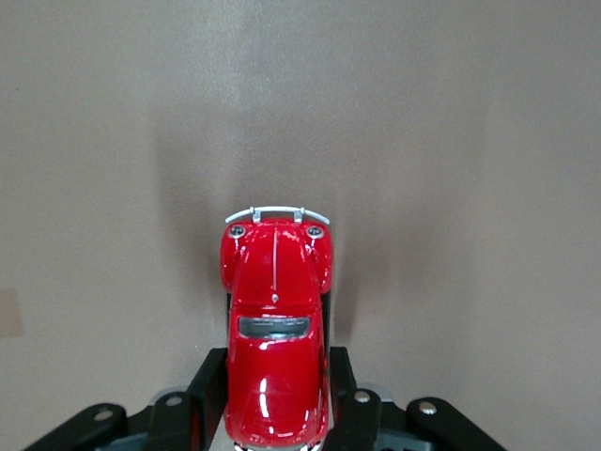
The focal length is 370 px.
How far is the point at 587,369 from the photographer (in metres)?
0.174

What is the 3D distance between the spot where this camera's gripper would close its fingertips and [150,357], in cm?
6.1

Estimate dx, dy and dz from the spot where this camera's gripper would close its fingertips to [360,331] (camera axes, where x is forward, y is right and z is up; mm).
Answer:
(4, 37, 15)

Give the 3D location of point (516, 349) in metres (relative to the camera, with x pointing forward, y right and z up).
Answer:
(0.172, 0.101, -0.057)

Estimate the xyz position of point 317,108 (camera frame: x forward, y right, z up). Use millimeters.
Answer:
(154, 6, 51)

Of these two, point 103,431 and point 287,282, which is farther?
point 287,282

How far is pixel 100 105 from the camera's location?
0.498ft

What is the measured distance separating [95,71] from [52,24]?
2.4 centimetres

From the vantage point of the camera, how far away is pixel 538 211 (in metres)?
0.162

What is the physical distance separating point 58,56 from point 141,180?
2.34 inches

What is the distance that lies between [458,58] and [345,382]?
13.8 cm

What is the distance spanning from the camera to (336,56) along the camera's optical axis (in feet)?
0.495

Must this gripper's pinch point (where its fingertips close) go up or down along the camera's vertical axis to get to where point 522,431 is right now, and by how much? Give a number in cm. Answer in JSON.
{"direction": "down", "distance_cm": 3.7}

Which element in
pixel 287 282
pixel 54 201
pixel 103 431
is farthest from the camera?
pixel 54 201

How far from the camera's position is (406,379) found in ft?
0.566

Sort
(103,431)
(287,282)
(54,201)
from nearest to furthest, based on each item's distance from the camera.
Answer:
(103,431) < (287,282) < (54,201)

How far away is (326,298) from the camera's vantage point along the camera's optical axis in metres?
0.162

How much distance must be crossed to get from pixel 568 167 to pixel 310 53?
12.4 cm

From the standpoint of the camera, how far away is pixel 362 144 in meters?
0.156

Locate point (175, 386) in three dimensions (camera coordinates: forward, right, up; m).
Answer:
(0.170, -0.060, -0.074)

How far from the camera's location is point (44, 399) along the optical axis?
0.559 feet

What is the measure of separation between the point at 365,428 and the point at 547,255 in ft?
0.410

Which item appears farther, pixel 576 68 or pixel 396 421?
pixel 576 68

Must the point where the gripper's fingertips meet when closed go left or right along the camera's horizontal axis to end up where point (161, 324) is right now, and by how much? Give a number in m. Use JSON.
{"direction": "left", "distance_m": 0.054}

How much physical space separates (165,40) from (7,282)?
0.418ft

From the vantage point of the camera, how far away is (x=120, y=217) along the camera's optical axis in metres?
0.159

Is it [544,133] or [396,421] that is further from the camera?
[544,133]
